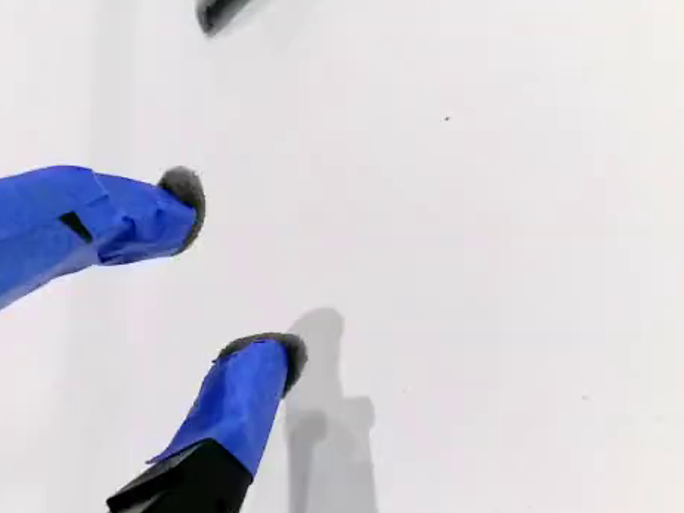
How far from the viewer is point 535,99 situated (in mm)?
139

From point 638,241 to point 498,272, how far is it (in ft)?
0.087

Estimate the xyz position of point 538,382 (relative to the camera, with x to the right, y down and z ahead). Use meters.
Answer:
(0.036, 0.023, 0.122)

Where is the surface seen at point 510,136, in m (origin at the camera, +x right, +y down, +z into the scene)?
(0.035, -0.025, 0.140)

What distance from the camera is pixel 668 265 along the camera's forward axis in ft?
0.372

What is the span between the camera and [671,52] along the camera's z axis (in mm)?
123

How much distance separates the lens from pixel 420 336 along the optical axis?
0.141 m

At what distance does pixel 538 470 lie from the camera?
0.386 feet

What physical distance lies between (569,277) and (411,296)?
3.5cm

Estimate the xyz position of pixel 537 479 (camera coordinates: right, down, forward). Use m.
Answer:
(0.034, 0.039, 0.117)

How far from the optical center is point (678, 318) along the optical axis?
0.110m

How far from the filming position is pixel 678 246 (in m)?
0.113

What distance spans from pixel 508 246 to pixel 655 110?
35 mm

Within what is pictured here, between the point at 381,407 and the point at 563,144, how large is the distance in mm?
65

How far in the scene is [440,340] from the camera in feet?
0.451

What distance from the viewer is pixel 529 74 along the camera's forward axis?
142mm

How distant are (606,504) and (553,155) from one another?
0.064 metres
